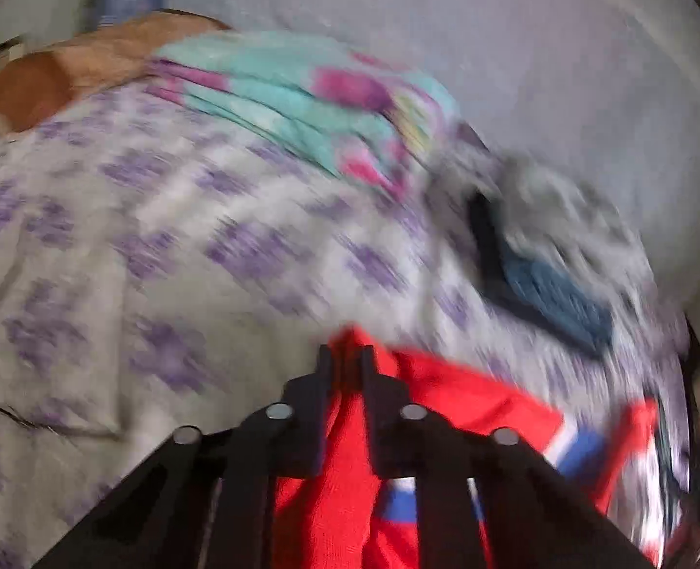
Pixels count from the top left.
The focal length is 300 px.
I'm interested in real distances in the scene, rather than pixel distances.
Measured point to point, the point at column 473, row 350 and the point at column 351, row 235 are 6 inches apart.
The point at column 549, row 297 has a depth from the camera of 11 inches.
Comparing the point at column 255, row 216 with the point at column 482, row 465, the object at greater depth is the point at column 255, row 216.
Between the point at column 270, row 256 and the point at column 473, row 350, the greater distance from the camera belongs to the point at column 473, row 350.
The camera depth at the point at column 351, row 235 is 10 inches.
